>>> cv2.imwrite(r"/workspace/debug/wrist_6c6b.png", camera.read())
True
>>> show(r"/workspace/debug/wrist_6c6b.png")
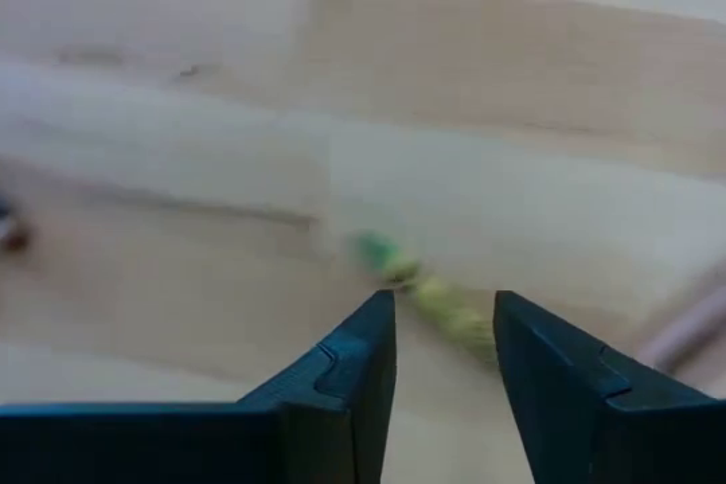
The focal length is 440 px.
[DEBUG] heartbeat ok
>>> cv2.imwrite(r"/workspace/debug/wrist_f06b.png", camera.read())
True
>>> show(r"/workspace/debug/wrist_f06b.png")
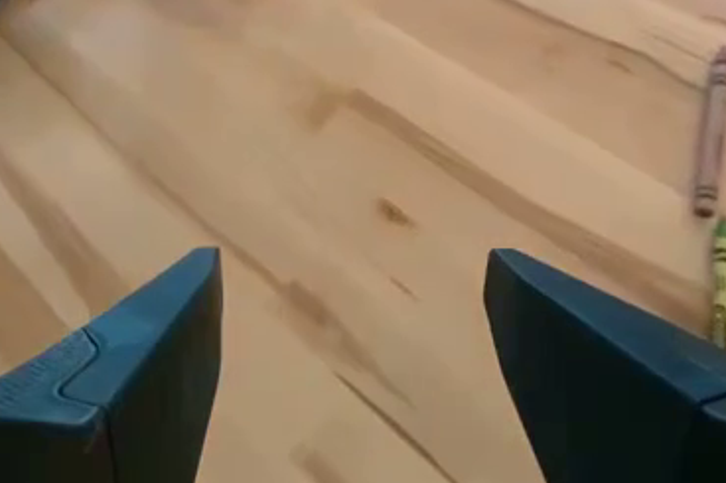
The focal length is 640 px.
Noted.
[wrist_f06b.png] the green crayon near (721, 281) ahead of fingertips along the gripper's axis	15.8 centimeters
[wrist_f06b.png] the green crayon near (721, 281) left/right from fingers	right by 17.6 centimeters
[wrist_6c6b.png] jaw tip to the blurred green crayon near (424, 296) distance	2.7 centimeters
